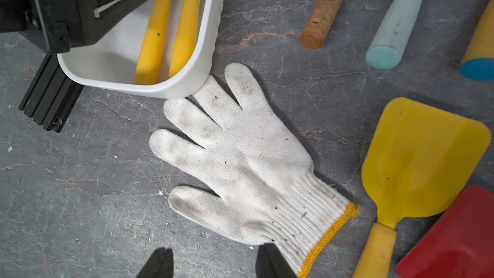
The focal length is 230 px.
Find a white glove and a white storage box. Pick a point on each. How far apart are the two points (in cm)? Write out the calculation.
White glove: pixel (248, 158), depth ≈ 23.8 cm
White storage box: pixel (100, 66), depth ≈ 28.5 cm
Offset across the image ≈ 20.4 cm
Depth offset = 28.5 - 23.8 = 4.7 cm
Straight-line distance = √(offset across the image² + depth offset²) = √(20.4² + 4.7²) = 20.9 cm
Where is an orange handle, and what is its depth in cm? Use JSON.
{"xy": [330, 0], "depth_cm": 22.0}
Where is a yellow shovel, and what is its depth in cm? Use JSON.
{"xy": [428, 147], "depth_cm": 19.9}
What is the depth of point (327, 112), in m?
0.231
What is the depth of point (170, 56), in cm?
27.7
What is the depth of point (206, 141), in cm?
24.9
